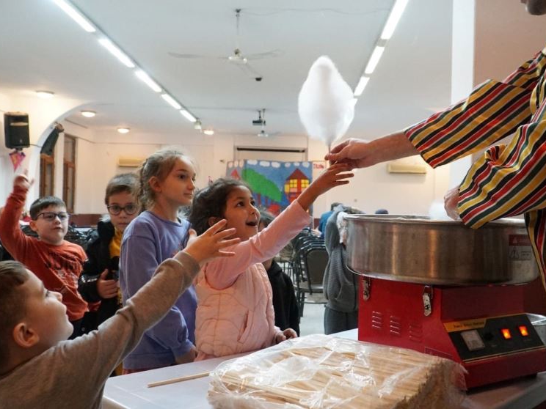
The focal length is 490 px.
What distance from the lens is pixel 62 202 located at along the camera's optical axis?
9.48 feet

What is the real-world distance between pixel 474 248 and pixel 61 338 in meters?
0.93

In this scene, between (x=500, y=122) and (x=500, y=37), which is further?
(x=500, y=37)

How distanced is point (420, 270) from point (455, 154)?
13.3 inches

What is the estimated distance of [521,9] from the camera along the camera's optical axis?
2045 mm

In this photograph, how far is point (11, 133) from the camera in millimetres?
7638

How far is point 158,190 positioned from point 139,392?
3.24 ft

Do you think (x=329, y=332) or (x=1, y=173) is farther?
(x=1, y=173)

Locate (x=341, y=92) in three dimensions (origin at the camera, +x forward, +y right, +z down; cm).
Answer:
(166, 23, -38)

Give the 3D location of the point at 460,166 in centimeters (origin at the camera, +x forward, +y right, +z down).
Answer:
(238, 91, -19)

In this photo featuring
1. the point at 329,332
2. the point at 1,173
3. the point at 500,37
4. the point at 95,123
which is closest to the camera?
the point at 500,37

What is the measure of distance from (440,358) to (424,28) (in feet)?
15.0

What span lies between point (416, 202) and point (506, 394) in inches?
473

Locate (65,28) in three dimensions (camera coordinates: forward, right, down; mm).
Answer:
(5079, -2152, -1832)

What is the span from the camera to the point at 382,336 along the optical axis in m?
1.24

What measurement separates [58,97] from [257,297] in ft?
25.4

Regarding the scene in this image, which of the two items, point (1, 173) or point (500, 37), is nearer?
point (500, 37)

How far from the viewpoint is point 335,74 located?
5.57 ft

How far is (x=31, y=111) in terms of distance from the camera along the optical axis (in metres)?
8.15

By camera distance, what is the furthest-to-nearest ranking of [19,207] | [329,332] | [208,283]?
[329,332], [19,207], [208,283]

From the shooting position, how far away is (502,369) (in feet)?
3.75

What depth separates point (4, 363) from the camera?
93cm

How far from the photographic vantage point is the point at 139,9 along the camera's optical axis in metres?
4.56
